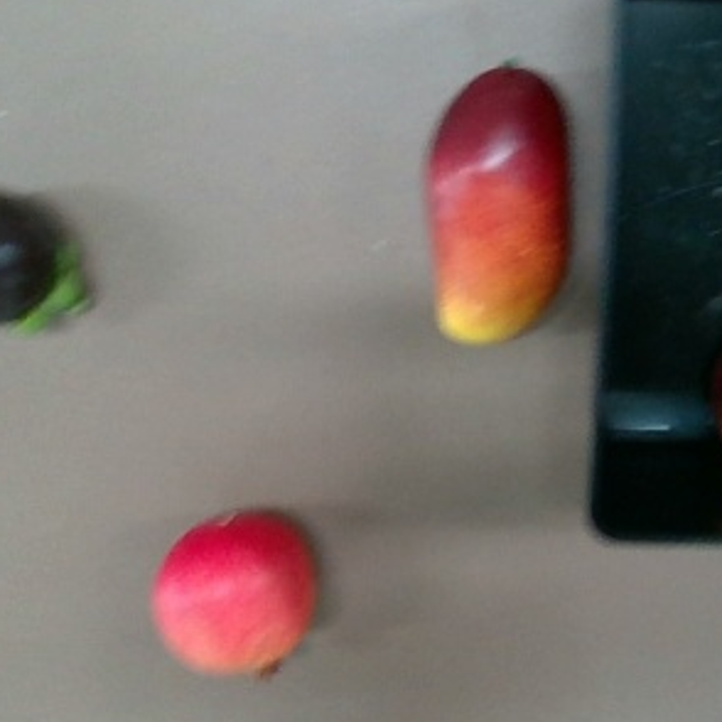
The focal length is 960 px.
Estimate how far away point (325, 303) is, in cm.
46.9
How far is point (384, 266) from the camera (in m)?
0.462
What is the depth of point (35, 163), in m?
0.450
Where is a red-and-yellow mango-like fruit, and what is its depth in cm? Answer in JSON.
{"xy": [497, 175], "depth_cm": 39.2}
